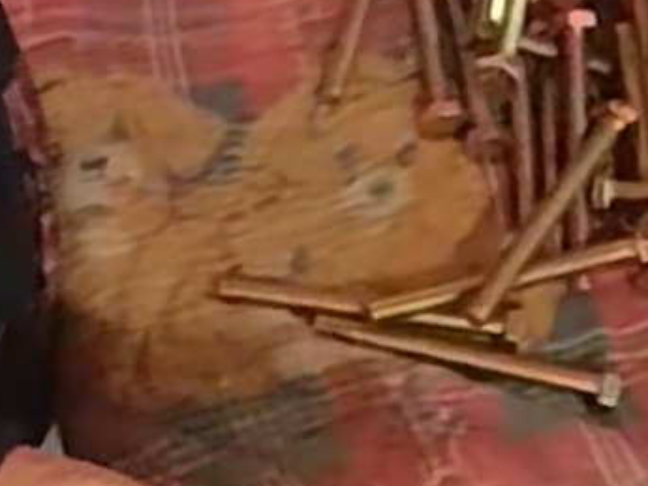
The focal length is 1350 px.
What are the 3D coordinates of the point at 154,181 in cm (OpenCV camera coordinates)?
(-6.1, -2.2, 48.4)

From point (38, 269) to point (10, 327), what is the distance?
0.022 meters

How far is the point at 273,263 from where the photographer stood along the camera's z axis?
481 mm

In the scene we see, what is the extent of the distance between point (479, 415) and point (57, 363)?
0.146 m

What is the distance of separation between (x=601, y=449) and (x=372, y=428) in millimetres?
75

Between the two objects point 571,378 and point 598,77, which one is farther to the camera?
point 598,77

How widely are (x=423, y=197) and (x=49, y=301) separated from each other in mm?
143

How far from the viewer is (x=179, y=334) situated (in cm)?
45.2

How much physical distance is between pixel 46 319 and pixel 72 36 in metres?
0.115

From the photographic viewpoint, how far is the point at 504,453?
0.449m

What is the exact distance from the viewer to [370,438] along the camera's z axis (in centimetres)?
45.4

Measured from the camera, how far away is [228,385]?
441 millimetres

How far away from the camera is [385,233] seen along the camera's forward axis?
19.47 inches

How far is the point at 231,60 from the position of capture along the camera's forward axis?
52.0 cm

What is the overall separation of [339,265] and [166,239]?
0.205ft

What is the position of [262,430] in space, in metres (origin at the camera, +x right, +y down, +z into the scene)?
(-0.021, 0.063, 0.445)

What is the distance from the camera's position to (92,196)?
0.472 metres

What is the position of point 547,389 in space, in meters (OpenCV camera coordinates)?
(0.076, 0.050, 0.464)

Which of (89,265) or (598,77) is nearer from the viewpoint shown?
(89,265)

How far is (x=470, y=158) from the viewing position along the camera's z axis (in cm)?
51.4

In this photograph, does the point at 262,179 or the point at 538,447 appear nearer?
the point at 538,447
